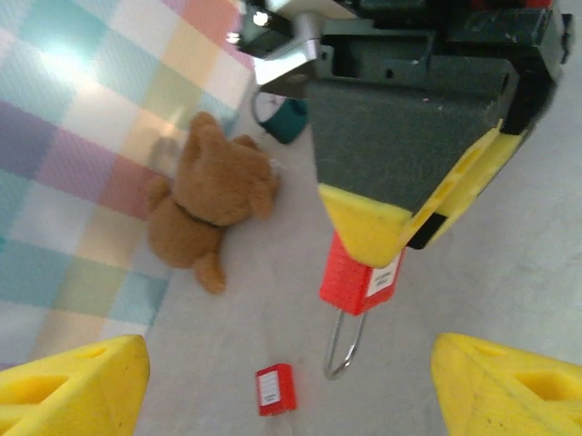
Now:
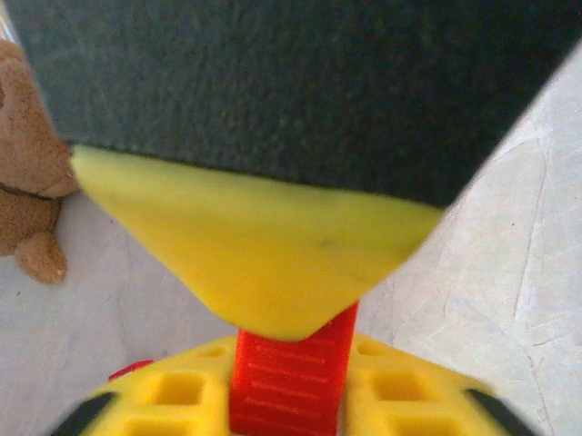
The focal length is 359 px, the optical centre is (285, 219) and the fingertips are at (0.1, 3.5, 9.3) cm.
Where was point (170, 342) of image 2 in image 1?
[305, 352]
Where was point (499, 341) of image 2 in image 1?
out of view
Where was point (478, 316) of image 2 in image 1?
out of view
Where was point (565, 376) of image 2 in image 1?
out of view
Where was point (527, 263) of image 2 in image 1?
out of view
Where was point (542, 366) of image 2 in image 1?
out of view
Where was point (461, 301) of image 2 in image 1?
out of view
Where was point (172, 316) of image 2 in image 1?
[307, 330]
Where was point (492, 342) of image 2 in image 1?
out of view
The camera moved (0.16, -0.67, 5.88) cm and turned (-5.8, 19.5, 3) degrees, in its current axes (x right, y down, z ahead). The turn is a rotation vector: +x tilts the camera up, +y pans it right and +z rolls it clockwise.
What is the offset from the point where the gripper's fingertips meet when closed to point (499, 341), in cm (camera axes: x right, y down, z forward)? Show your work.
Match in image 1: out of view, so can't triangulate
Estimated depth ~ 21.3 cm
Right of the camera ~ 12.9 cm
Down from the camera ~ 7.3 cm
Offset = (right, down, depth) - fingertips = (12.9, 7.3, 21.3) - (0.1, 3.5, 9.3) = (12.8, 3.8, 12.0) cm
Would the fingertips close on that exact spot? no
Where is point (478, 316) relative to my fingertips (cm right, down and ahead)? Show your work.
Match in image 1: out of view, so can't triangulate
Estimated depth ~ 22.1 cm
Right of the camera ~ 12.0 cm
Down from the camera ~ 6.1 cm
Offset = (right, down, depth) - fingertips = (12.0, 6.1, 22.1) - (0.1, 3.5, 9.3) = (11.9, 2.6, 12.8) cm
Would the fingertips close on that exact spot? no
